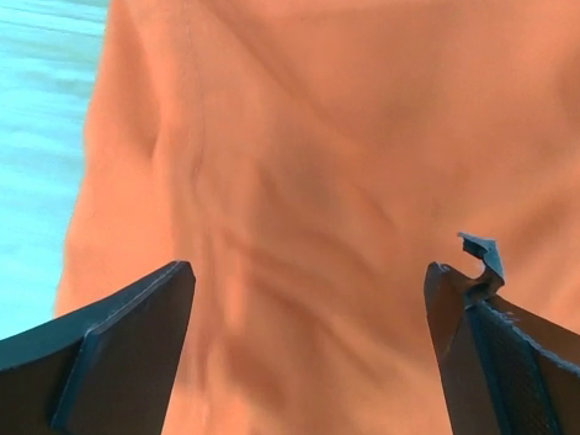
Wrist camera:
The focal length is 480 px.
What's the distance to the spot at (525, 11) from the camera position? The depth is 6.1 in.
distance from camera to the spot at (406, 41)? About 6.4 in from the camera.
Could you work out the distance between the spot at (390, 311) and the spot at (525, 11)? 4.5 in or so.
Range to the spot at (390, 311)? It's about 7.0 in away.
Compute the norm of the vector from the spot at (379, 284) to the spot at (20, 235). Around 5.6 in, point to point.
